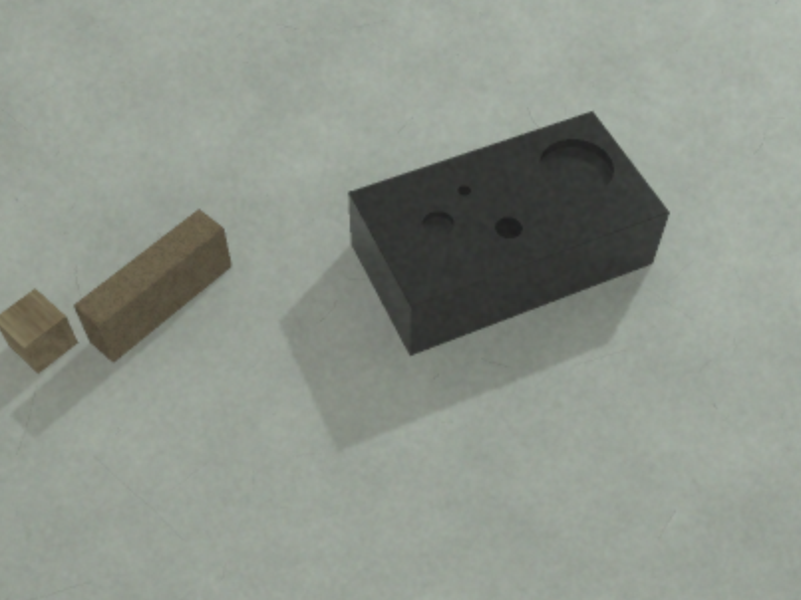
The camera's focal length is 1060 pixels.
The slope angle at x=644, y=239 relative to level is 90°.
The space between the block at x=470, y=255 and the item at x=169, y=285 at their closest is 0.059 m.
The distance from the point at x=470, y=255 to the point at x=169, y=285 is 0.138 m.
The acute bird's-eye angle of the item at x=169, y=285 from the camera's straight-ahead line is 41°.
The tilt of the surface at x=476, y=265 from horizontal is 0°.
